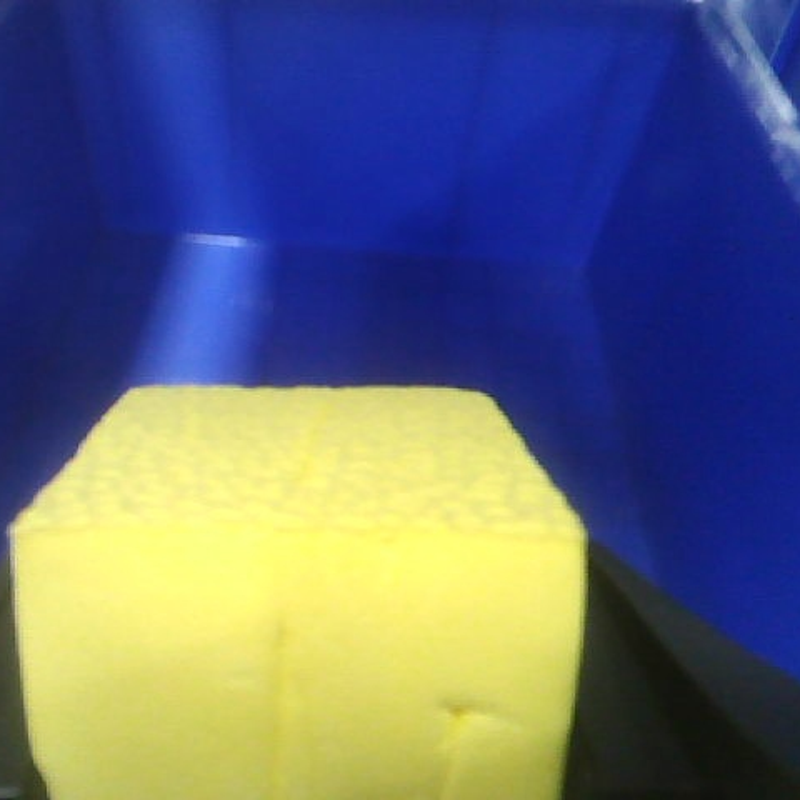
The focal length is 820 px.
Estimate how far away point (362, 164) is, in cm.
49.3
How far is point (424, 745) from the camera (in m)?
0.082
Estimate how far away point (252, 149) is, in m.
0.493
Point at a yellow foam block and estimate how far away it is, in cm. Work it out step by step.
Location: (295, 585)
Edges: (12, 593), (585, 593)
Apparent size = 585 - 12 = 573 px
Real size: about 5.6 cm
Depth = focal length * real size / apparent size = 820 * 5.6 / 573 = 8.0 cm
